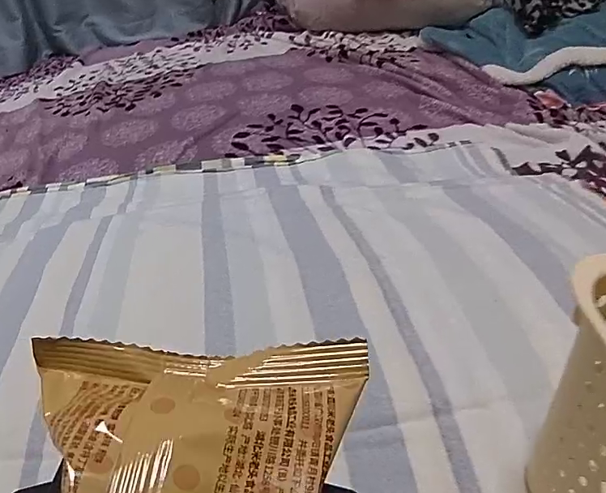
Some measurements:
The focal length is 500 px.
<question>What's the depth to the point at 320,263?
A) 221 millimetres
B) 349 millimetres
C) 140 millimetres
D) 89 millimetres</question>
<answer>B</answer>
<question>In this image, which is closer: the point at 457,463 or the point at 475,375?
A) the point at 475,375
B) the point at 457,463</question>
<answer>B</answer>
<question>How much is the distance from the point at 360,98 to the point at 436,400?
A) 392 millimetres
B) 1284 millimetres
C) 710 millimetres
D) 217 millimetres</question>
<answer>C</answer>
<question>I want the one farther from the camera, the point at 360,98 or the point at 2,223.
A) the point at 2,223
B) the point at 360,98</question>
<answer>B</answer>
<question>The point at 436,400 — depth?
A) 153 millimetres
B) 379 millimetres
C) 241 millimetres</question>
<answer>C</answer>
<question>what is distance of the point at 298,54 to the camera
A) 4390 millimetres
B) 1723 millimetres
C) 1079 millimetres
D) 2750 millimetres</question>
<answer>C</answer>
